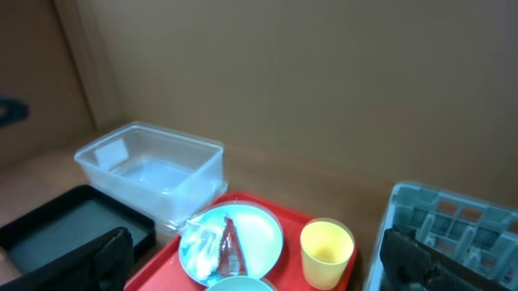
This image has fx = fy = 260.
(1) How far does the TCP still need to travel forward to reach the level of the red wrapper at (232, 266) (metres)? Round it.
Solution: 0.23 metres
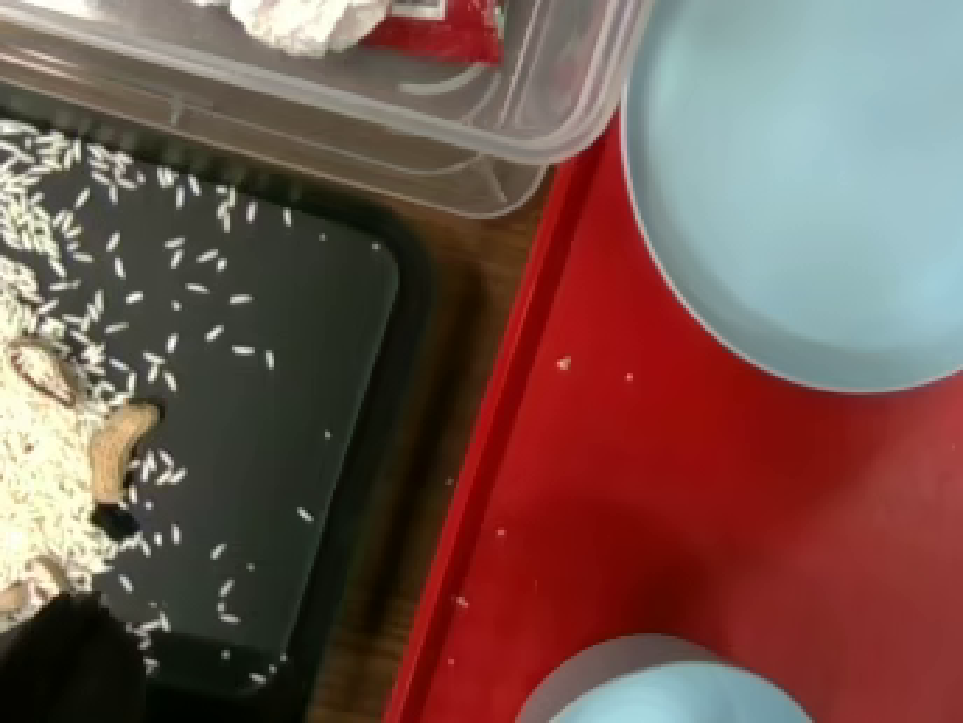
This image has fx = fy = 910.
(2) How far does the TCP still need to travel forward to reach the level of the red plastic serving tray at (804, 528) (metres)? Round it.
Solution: 0.21 metres
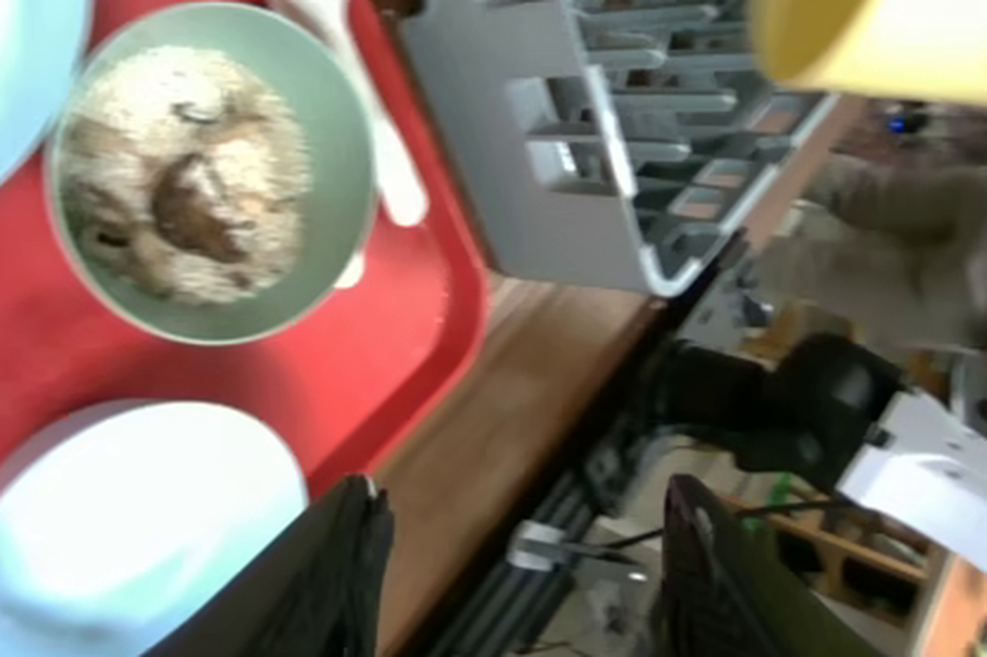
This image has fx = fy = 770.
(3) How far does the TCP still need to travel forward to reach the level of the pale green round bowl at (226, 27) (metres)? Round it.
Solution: 0.21 metres
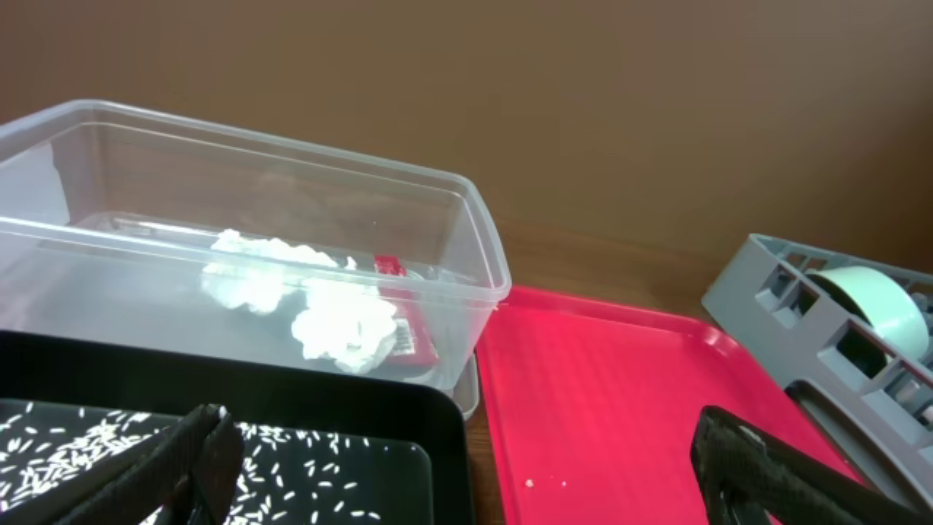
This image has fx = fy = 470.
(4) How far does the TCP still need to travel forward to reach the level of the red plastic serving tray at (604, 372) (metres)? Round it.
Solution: 0.26 metres
